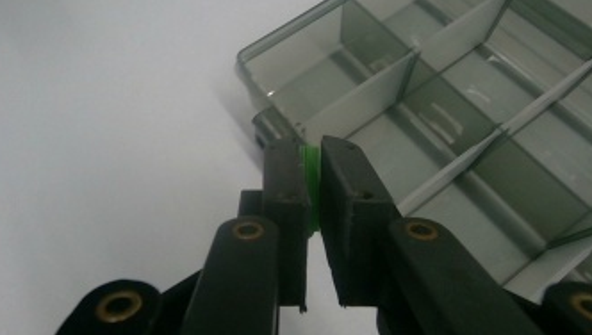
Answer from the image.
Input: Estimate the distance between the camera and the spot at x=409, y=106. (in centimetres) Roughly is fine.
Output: I'd say 20cm.
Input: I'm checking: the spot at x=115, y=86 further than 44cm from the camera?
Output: no
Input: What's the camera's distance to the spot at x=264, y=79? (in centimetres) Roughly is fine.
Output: The spot at x=264, y=79 sits about 20cm away.
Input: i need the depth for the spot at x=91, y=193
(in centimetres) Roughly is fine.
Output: About 20cm from the camera.
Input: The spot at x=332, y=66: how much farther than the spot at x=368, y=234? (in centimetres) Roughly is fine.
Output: Roughly 14cm farther from the camera.
